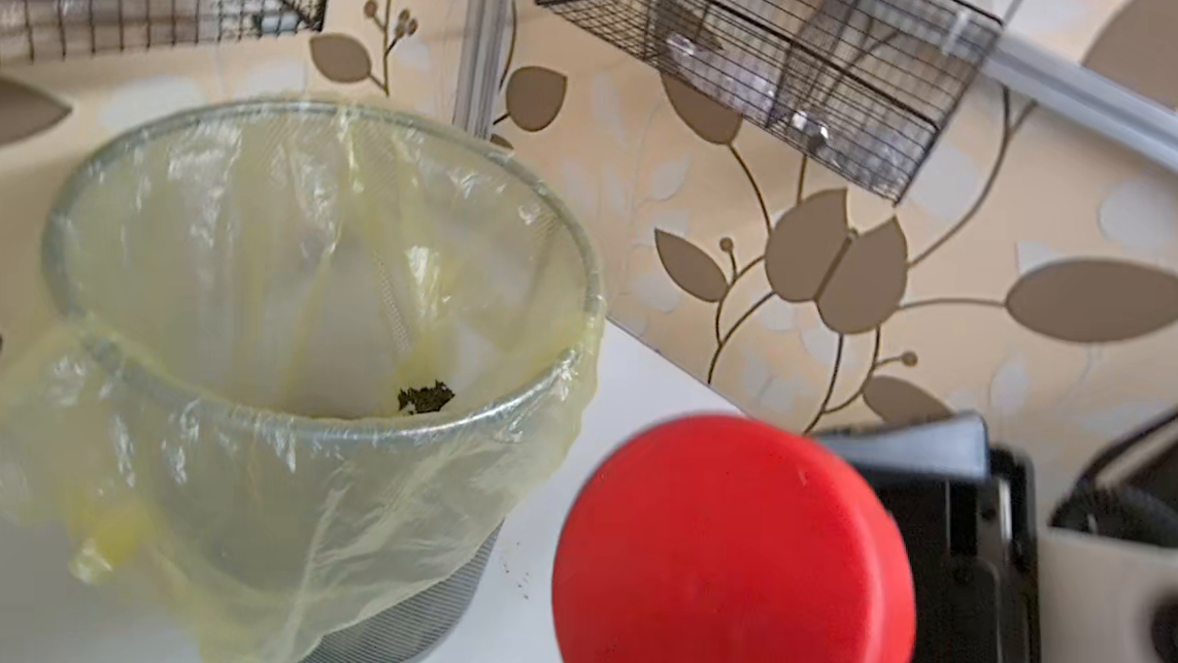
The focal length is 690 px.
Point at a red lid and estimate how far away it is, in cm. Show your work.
Location: (734, 599)
Edges: (561, 651), (903, 543)
Span in the image = √((903 − 561)² + (651 − 543)²) = 359 px
True span ≈ 6.9 cm
Depth = focal length × true span / span in the image = 690 × 6.9 / 359 = 13.3 cm
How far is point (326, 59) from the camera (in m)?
0.654
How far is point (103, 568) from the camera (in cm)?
29.6
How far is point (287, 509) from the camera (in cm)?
27.8
